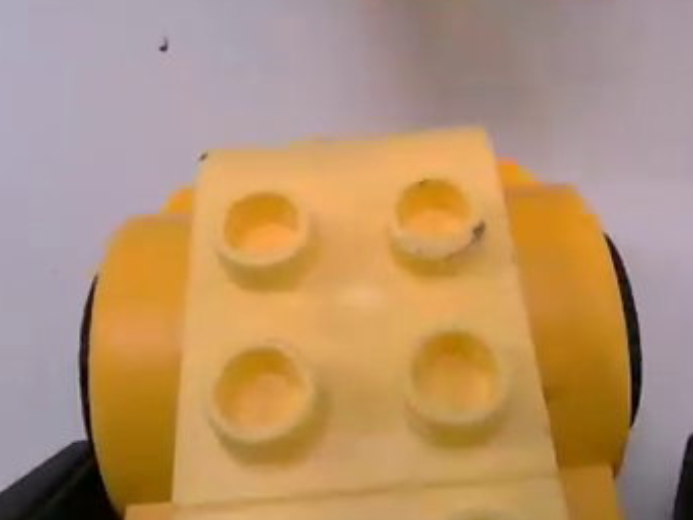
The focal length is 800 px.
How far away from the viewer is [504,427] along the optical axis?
6.5 centimetres

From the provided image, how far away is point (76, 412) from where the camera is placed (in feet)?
0.37

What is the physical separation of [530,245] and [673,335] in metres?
0.04

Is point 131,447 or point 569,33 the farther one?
point 569,33

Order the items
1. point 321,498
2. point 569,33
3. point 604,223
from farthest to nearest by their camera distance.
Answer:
point 569,33, point 604,223, point 321,498

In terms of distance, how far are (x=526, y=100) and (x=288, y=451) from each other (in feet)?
0.30

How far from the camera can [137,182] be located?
0.436 feet

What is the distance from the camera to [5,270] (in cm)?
12.6

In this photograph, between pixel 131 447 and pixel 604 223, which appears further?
pixel 604 223

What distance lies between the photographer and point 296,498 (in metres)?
0.06

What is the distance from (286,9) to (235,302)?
95 mm

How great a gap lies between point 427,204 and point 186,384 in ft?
0.09

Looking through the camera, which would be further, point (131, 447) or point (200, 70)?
point (200, 70)

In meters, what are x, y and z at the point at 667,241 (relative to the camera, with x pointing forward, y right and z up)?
(0.121, 0.050, 0.003)

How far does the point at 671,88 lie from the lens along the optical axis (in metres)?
0.14

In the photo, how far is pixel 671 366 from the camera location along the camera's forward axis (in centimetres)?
11.1

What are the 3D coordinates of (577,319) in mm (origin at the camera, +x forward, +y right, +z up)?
(78, 23, -6)

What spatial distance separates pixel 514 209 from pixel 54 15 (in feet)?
0.37

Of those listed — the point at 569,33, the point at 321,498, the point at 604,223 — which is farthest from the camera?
the point at 569,33

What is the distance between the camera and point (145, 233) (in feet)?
0.28

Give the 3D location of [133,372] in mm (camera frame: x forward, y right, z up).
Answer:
(79, -20, -11)

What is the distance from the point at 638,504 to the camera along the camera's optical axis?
102mm

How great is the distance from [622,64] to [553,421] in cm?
8.7
